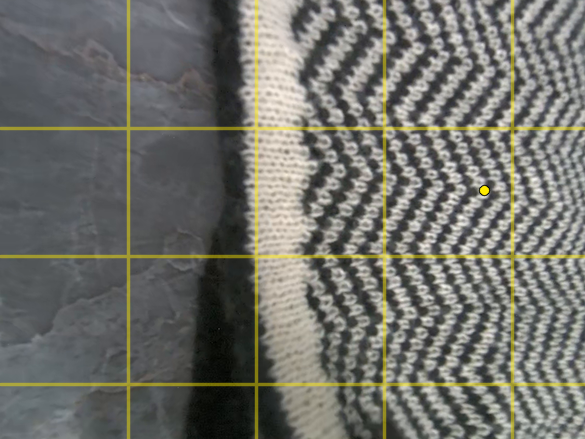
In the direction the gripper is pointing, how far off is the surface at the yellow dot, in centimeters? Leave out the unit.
6.2

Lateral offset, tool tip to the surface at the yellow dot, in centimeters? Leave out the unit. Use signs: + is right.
+5.8

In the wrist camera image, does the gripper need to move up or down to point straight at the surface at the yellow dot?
up

